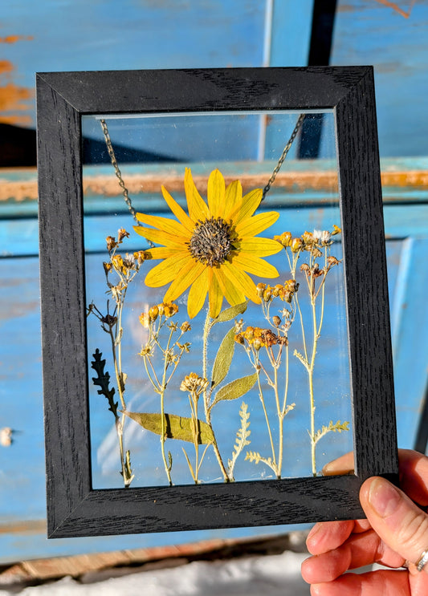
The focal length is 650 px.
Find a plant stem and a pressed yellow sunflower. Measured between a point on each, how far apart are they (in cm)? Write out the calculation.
Plant stem: at (205, 394), depth ≈ 29.1 cm
Pressed yellow sunflower: at (211, 245), depth ≈ 29.1 cm
Gap in the image plane ≈ 6.7 cm
Depth gap = 29.1 − 29.1 = 0.0 cm
Total distance = √(gap in the image plane² + depth gap²) = √(6.7² + 0.0²) = 6.7 cm
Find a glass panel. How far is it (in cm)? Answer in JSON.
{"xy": [208, 272], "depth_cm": 29.1}
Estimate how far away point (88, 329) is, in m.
0.29
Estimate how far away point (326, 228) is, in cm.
29.3
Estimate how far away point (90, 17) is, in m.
0.35
